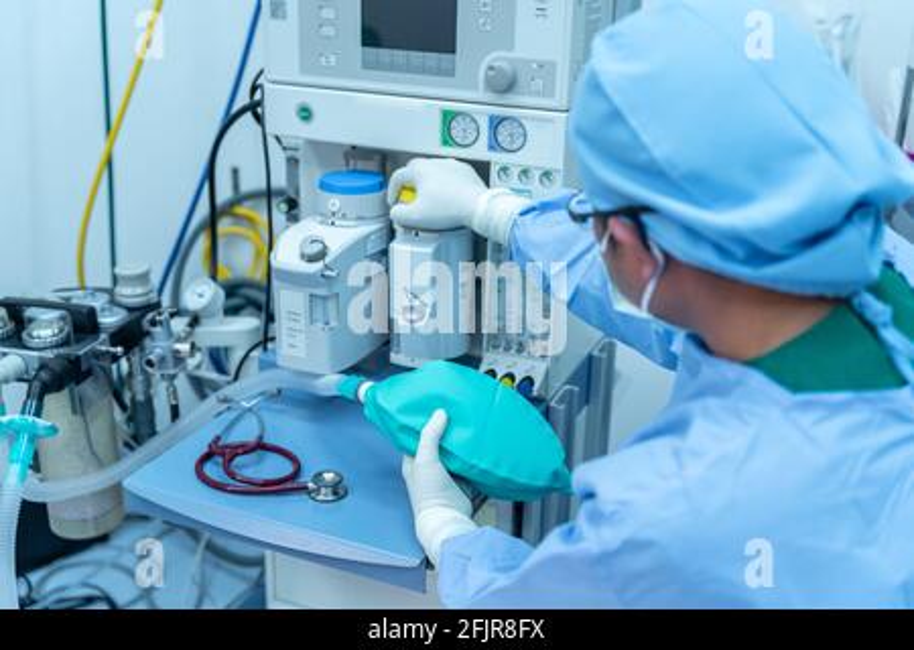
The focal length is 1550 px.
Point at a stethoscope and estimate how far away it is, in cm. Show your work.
Pixel: (242, 449)
Endpoints: (214, 437), (344, 498)
Size in the image = sqrt((344 - 214)^2 + (498 - 437)^2) = 144 px
Actual size ≈ 17.5 cm
Depth = focal length * actual size / size in the image = 1550 * 17.5 / 144 = 188.4 cm
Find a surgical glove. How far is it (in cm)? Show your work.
Pixel: (435, 492)
Endpoints: (433, 415), (437, 563)
Size in the image = sqrt((437 - 433)^2 + (563 - 415)^2) = 148 px
Actual size ≈ 17.2 cm
Depth = focal length * actual size / size in the image = 1550 * 17.2 / 148 = 180.1 cm
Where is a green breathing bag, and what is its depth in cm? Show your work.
Pixel: (474, 429)
Endpoints: (350, 386), (569, 478)
Size in the image = sqrt((569 - 350)^2 + (478 - 386)^2) = 238 px
Actual size ≈ 27.9 cm
Depth = focal length * actual size / size in the image = 1550 * 27.9 / 238 = 181.7 cm
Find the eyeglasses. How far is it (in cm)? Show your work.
Pixel: (592, 214)
Endpoints: (567, 210), (653, 212)
Size in the image = sqrt((653 - 567)^2 + (212 - 210)^2) = 86 px
Actual size ≈ 9.3 cm
Depth = focal length * actual size / size in the image = 1550 * 9.3 / 86 = 167.6 cm
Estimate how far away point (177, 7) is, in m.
2.545
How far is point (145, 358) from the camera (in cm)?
215.1
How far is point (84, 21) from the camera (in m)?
2.387
